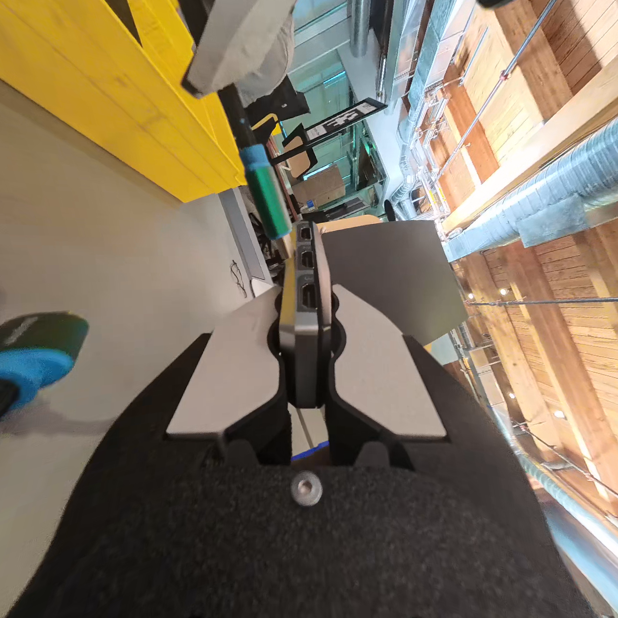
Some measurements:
The distance from the camera to the switch at (302, 334) is 8.2 cm.
Between the point at (559, 52) and the point at (210, 377), the nearer to the camera turns out to be the point at (210, 377).
Along the camera's viewing axis, the point at (219, 292) is 39.1 cm out.
When the point at (510, 97) and the point at (107, 105) are compared by camera distance, the farther is the point at (510, 97).
The distance between the lens and the point at (287, 315) is 8.8 cm.
From the lens, the point at (495, 99) is about 333.7 cm away.
